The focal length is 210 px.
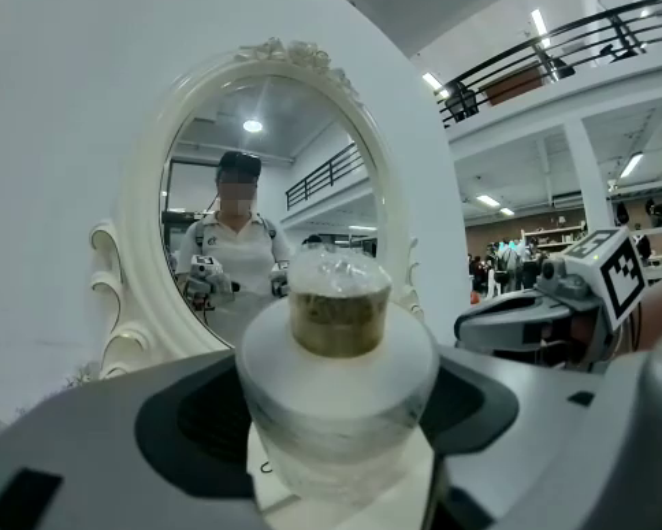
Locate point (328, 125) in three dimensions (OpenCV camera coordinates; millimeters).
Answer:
(-4, -314, 404)

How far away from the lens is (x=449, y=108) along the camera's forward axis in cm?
229.3

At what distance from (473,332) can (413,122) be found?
2.419 ft

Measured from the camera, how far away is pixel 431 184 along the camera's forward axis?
63.8cm

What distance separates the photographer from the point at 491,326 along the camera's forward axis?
15.5 centimetres

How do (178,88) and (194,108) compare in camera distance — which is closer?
(178,88)

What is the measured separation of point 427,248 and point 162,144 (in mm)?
651

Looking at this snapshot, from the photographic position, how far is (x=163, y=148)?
8.16 inches

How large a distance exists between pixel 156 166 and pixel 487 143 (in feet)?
9.657

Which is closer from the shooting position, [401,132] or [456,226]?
[401,132]

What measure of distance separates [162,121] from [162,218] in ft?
0.448

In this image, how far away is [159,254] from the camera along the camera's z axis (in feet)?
0.721

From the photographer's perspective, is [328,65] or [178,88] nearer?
[178,88]

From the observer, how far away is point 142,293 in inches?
7.75

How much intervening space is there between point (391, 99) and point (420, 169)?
9.93 inches

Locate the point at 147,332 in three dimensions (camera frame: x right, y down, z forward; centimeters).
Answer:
(-22.3, 8.7, 19.9)

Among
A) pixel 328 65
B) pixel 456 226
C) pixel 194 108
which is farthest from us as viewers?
pixel 456 226

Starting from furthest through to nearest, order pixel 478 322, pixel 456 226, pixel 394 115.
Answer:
pixel 456 226
pixel 394 115
pixel 478 322

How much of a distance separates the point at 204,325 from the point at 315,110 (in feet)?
1.534

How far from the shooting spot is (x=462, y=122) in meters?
1.975

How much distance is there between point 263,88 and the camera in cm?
31.1

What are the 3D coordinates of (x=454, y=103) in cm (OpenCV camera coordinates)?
(178.9, -225.6, 216.1)

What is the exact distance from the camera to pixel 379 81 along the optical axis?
503 millimetres
